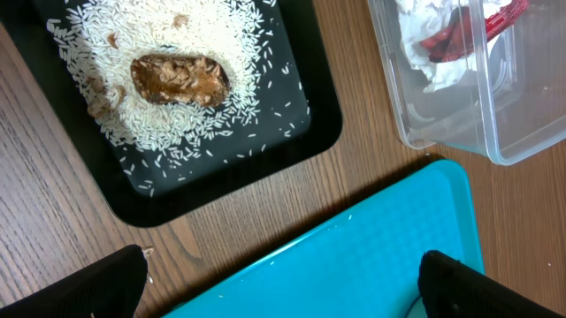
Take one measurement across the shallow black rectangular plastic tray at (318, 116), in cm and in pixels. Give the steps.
True size ≈ 20.7 cm
Edges: (56, 113), (340, 113)
Size in pixels = 340 - 56 = 284 px
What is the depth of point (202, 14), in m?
0.219
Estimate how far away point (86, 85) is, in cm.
20.5
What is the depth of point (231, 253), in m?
0.272
